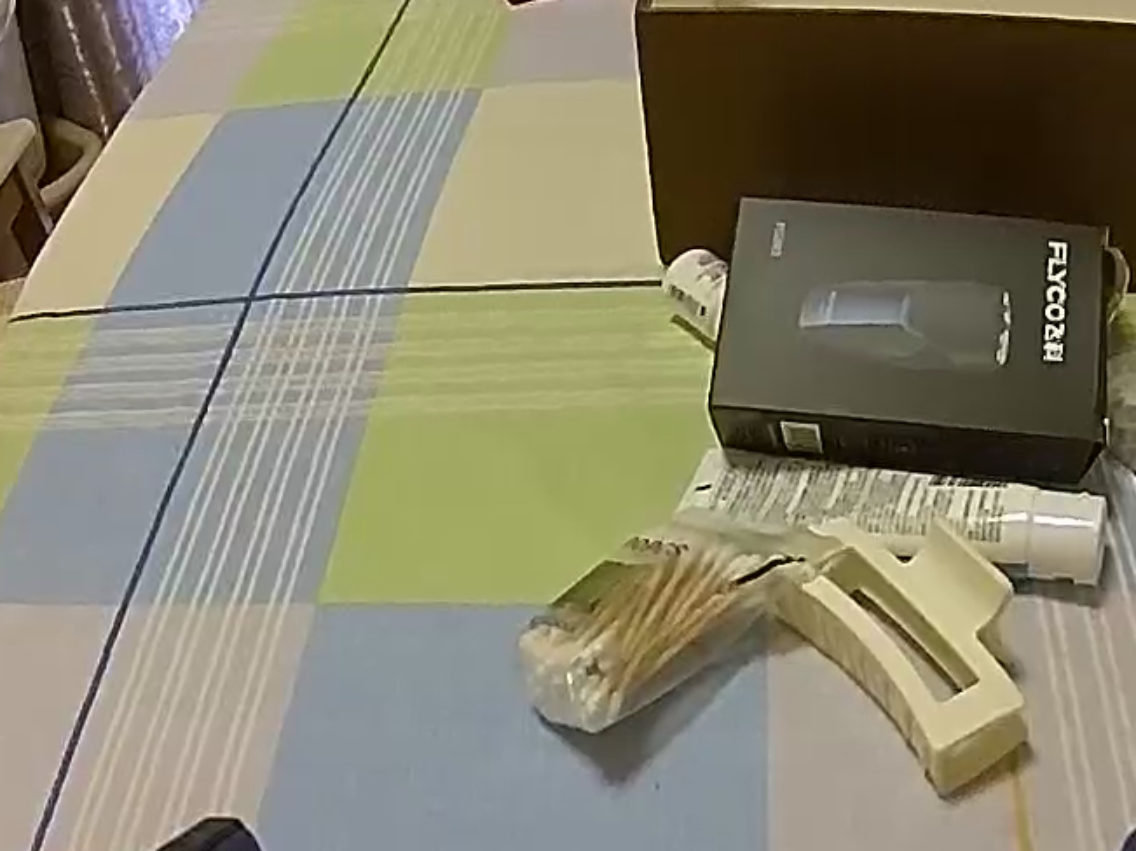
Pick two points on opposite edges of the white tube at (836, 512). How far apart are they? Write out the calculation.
True size ≈ 14.4 cm
Opposite edges: (683, 495), (1109, 543)
Size in pixels = √((1109 - 683)² + (543 - 495)²) = 429 px
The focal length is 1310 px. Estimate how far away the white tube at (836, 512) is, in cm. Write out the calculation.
Depth = focal length × true size / size in pixels = 1310 × 14.4 / 429 = 44.0 cm
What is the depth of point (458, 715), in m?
0.388
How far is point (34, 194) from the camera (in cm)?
148.1
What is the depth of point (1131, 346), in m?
0.492
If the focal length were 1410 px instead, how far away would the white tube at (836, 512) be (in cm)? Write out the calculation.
Depth = focal length × true size / size in pixels = 1410 × 14.4 / 429 = 47.3 cm
